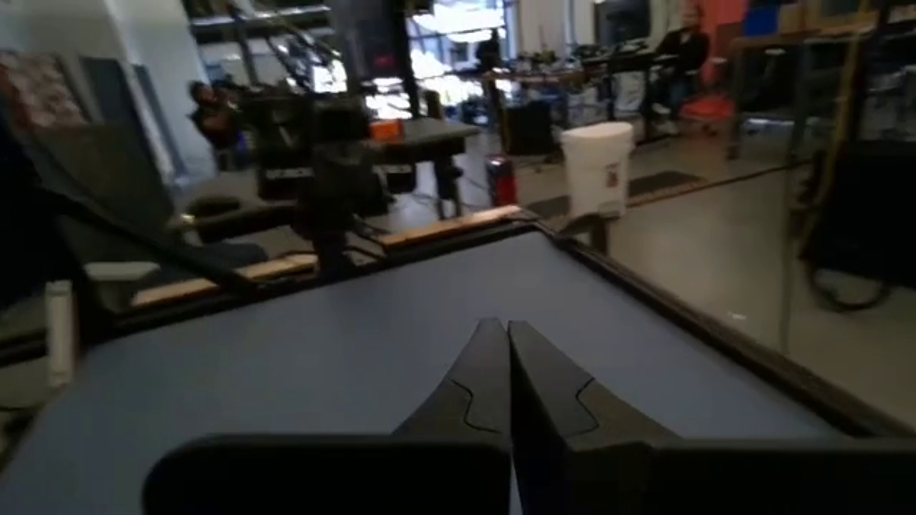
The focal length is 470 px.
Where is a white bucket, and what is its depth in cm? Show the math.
Location: (596, 143)
Endpoints: (566, 169), (627, 169)
Size in the image = 627 − 566 = 61 px
Physical size ≈ 39.4 cm
Distance = focal length × physical size / size in the image = 470 × 39.4 / 61 = 303.6 cm
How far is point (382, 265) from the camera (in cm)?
79.6
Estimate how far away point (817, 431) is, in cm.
37.4
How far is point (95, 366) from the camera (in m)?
0.622
